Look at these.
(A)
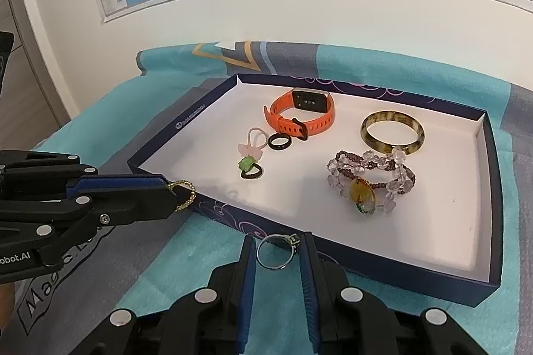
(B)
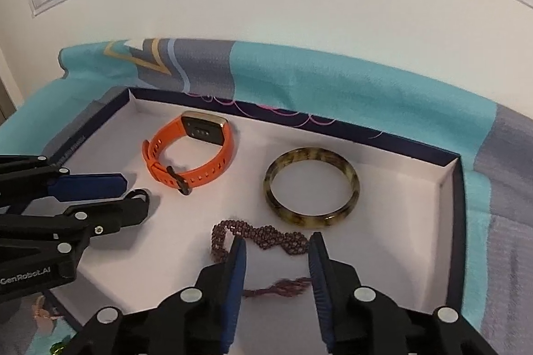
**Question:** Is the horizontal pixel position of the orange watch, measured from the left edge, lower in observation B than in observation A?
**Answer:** yes

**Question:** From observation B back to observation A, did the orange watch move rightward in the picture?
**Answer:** yes

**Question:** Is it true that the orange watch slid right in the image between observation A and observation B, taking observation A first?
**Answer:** no

